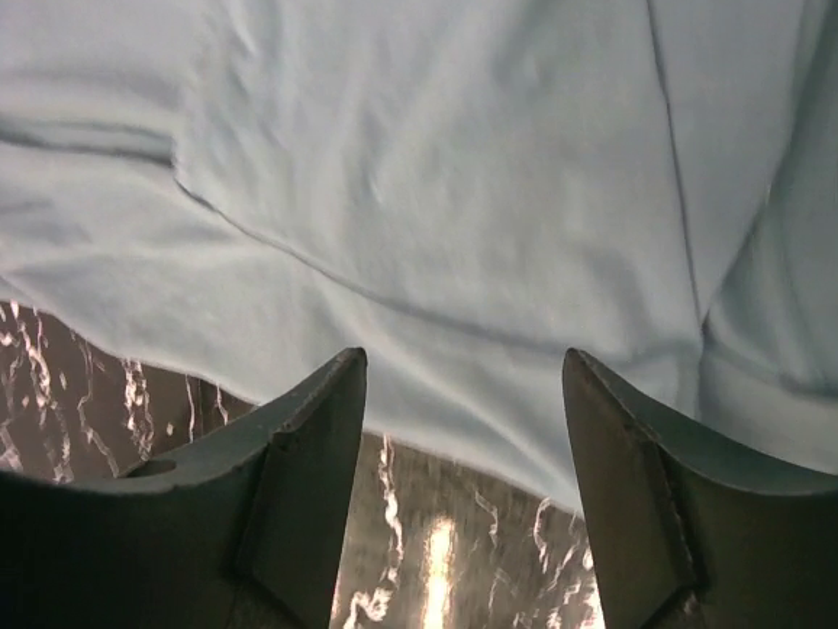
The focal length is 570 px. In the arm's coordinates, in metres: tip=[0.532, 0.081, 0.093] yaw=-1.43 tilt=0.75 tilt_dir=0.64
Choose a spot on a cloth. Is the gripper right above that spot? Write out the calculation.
Cloth: at (458, 157)
Going straight down, the gripper lands at: (549, 293)
Error right in the picture ≈ -0.037 m
Error up in the picture ≈ 0.052 m
Picture right, in the arm's axes = (cos(yaw), sin(yaw)) = (cos(-1.43), sin(-1.43)) = (0.140, -0.990)
Picture up, in the arm's axes = (-sin(yaw), cos(yaw)) = (0.990, 0.140)
Move = error right * picture right + error up * picture up = -0.037 * (0.140, -0.990) + 0.052 * (0.990, 0.140) = (0.046, 0.044) m
Target = tip + move = (0.532, 0.081) + (0.046, 0.044) = (0.578, 0.125) m
Distance to move = sqrt(0.046^2 + 0.044^2) = 0.064 m
Lined up (within 0.02 m)? 0.064 >= 0.02, so no
